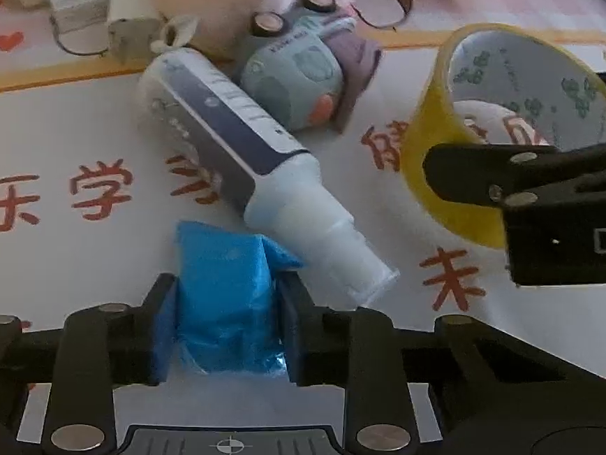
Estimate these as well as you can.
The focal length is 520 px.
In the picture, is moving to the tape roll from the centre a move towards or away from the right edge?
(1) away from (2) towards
2
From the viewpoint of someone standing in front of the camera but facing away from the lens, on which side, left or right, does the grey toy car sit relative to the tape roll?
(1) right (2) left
2
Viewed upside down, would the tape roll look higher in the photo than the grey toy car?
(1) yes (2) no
1
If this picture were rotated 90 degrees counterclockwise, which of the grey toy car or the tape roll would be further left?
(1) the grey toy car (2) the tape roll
1
